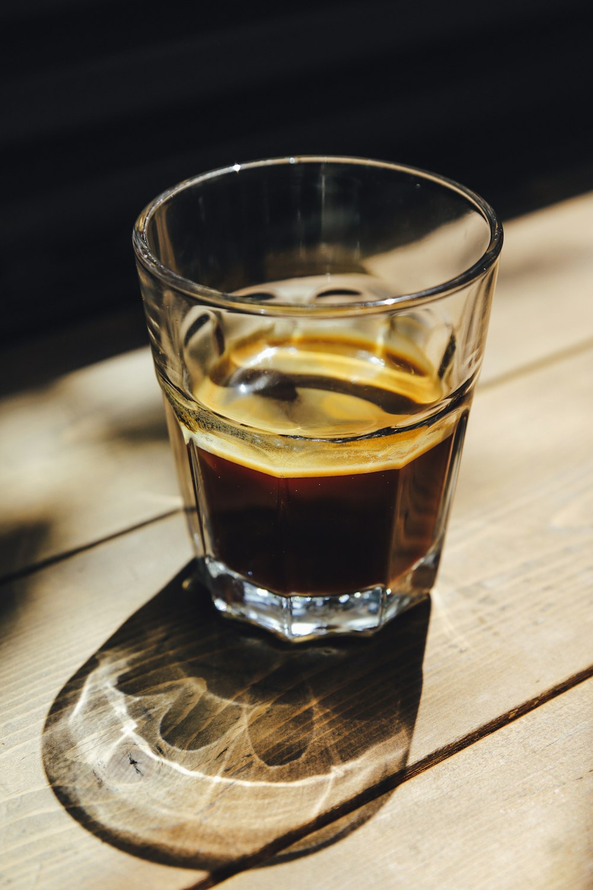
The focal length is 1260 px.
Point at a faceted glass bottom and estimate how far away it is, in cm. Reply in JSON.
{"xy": [315, 607], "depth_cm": 28.6}
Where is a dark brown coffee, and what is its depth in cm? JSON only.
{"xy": [319, 461], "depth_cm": 26.7}
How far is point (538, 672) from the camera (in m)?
0.275
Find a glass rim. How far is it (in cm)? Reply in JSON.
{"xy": [316, 310], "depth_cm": 23.7}
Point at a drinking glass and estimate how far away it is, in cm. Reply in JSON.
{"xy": [318, 377], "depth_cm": 31.0}
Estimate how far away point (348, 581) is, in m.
0.283
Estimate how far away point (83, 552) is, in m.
0.309
